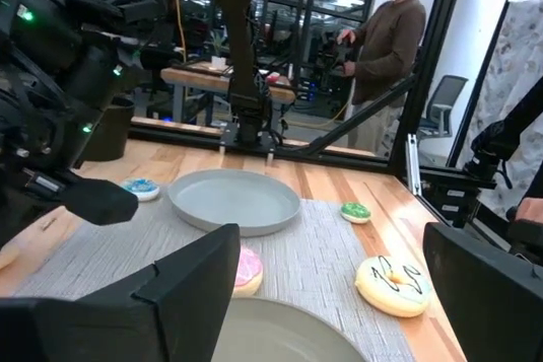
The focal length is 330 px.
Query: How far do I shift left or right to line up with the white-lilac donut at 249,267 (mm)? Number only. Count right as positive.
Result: -67
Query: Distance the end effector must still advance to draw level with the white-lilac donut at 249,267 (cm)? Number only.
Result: 18.8
